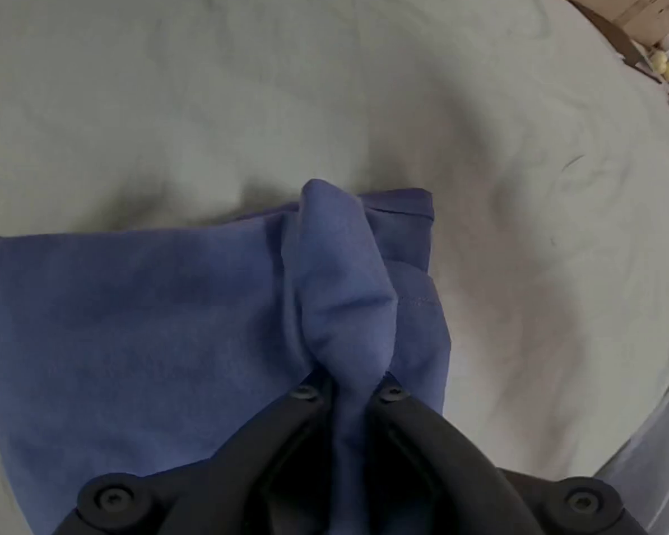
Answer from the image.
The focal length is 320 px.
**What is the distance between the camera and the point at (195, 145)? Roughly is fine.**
about 0.15 metres

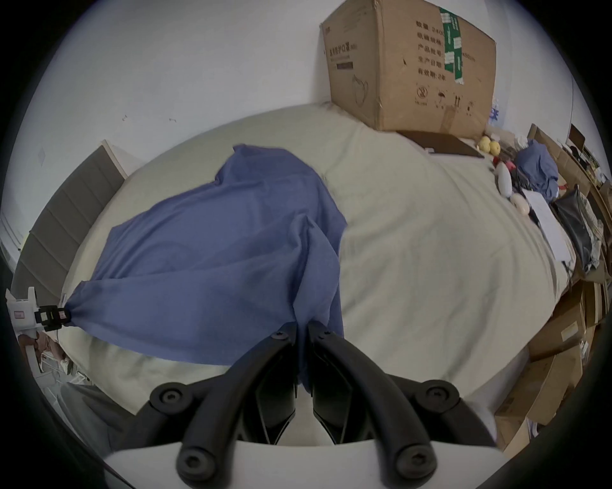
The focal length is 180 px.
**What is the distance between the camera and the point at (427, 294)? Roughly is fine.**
about 0.17 metres

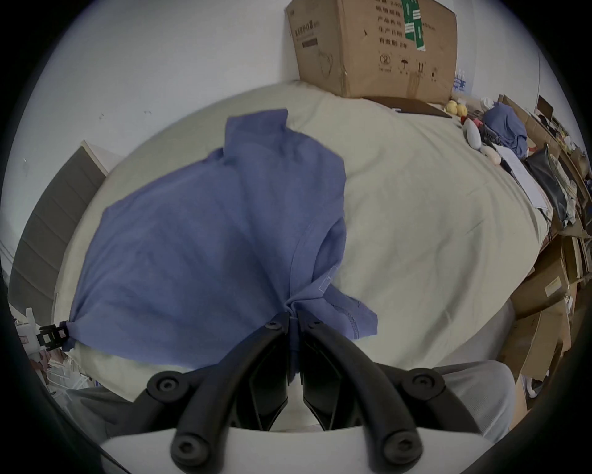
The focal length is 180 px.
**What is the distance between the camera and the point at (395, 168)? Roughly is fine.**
about 0.20 metres

